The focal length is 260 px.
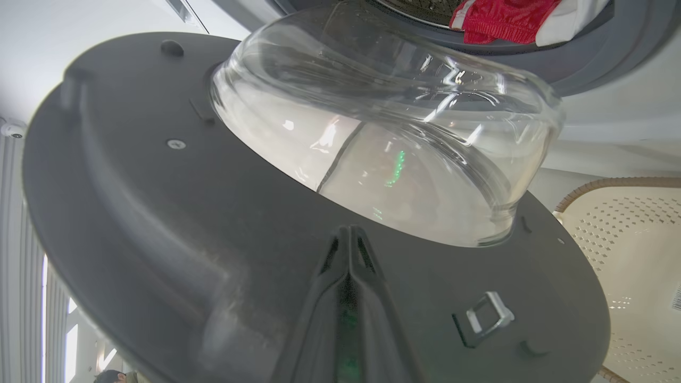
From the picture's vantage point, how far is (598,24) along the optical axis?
0.752ft

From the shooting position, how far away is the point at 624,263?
13.40 inches

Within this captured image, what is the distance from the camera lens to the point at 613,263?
1.122 feet

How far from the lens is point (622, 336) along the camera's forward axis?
32.2 cm

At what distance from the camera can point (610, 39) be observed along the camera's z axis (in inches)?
8.50

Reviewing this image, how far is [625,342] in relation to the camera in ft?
1.034

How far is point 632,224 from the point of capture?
0.335 m

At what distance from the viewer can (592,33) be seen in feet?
0.767
